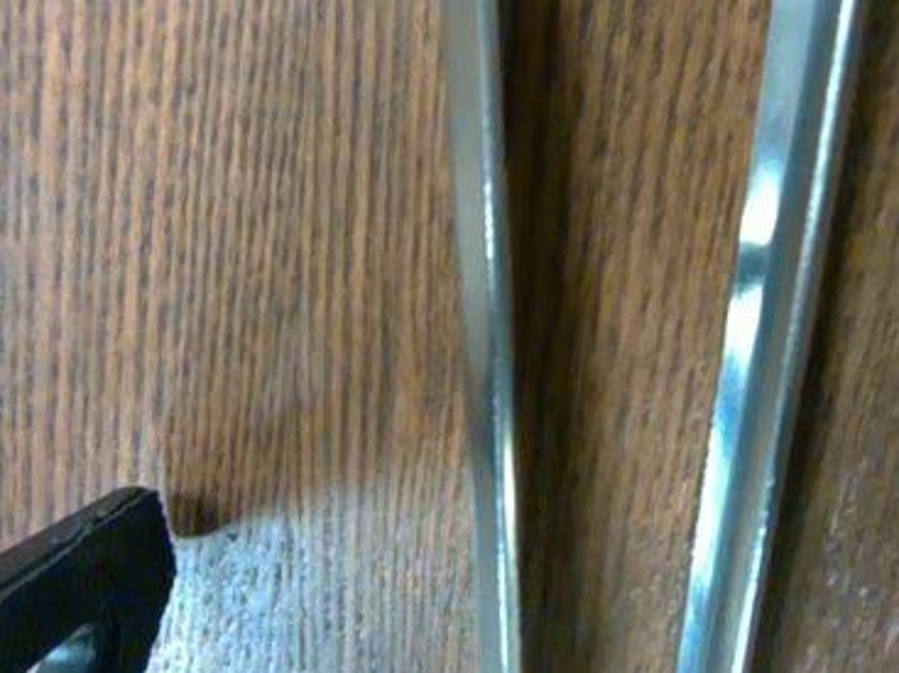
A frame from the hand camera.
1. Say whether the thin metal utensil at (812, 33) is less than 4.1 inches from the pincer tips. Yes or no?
Yes
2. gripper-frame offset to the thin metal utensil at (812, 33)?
Right by 1.1 inches / up by 2.2 inches / forward by 0.5 inches
